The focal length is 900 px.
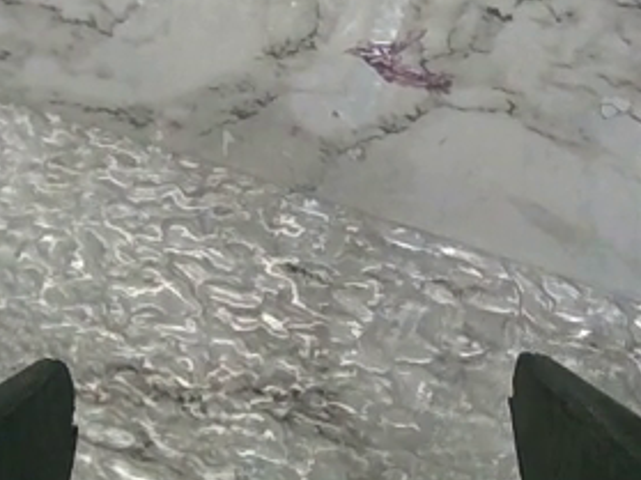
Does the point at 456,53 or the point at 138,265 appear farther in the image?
the point at 138,265

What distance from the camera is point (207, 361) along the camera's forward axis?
0.836ft

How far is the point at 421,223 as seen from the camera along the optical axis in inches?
9.46

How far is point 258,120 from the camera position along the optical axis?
24.7cm

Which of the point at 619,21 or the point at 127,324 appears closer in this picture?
the point at 619,21

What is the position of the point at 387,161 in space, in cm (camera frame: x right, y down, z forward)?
(1.8, -2.1, 24.1)

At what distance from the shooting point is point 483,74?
0.768ft

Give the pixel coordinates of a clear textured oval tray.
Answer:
(276,350)

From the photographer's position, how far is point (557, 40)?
0.230 meters

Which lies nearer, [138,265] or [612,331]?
[612,331]

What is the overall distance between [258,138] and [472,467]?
0.349 ft

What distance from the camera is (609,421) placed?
0.109 metres

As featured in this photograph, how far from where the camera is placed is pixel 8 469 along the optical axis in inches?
4.57

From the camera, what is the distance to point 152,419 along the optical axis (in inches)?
10.22

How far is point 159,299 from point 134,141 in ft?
0.148

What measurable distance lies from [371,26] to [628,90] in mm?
68

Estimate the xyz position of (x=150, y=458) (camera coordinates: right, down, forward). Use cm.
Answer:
(-5.0, 6.4, 26.1)

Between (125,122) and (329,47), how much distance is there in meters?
0.062
